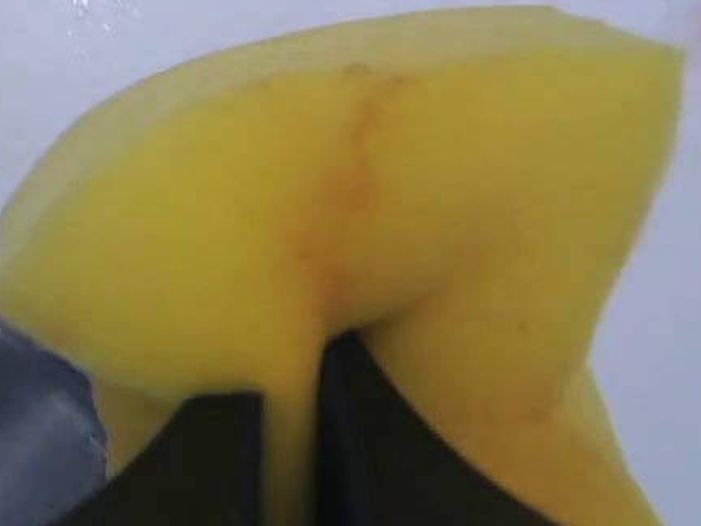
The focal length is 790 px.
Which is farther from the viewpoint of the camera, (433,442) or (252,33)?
(252,33)

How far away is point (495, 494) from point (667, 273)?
0.530 feet

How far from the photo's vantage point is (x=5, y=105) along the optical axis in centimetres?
24.0

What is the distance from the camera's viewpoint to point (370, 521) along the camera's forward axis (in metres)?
0.07

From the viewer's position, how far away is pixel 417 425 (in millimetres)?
90

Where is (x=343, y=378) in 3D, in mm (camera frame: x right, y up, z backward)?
(-1, -14, -100)

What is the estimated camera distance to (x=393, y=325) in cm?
12.1

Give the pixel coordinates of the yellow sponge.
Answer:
[415, 196]

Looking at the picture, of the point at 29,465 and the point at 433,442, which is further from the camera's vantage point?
the point at 29,465

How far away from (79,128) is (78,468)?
105mm

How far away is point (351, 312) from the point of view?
11.4 cm

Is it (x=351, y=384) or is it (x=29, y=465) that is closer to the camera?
(x=351, y=384)

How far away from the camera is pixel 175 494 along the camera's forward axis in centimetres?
7.2

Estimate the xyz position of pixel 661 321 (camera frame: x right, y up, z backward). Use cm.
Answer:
(8.2, -1.5, -22.2)

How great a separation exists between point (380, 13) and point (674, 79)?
0.260 feet

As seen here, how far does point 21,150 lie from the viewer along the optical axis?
241mm

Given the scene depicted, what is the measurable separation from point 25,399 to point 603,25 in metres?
0.20

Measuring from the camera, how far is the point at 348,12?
0.740 ft
